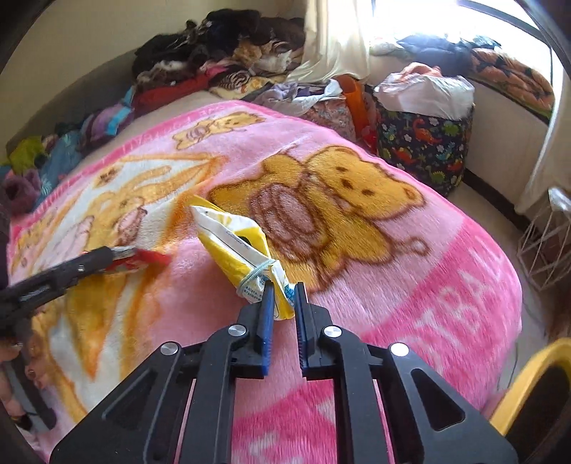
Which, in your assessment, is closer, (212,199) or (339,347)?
(339,347)

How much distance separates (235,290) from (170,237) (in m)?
0.100

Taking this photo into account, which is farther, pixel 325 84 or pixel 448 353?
pixel 325 84

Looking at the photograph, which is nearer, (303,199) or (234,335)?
(234,335)

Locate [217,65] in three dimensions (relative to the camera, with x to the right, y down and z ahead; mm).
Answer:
(-454, -1151, 1108)

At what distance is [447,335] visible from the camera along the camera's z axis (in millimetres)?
117

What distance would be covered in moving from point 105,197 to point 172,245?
257mm

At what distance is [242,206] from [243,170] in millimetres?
67

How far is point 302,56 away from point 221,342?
1.752 m

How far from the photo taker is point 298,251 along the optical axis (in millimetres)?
187

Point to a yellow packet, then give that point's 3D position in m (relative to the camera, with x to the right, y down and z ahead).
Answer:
(235, 246), at (-0.033, 0.008, 0.148)

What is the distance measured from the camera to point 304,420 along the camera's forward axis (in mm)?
95

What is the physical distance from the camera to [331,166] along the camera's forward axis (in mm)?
246

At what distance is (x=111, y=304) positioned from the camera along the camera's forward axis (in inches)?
5.68

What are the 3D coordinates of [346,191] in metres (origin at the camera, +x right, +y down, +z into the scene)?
(0.065, -0.045, 0.219)

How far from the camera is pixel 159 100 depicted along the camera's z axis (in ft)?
3.240

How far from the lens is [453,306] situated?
0.427ft

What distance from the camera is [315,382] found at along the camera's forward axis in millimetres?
113
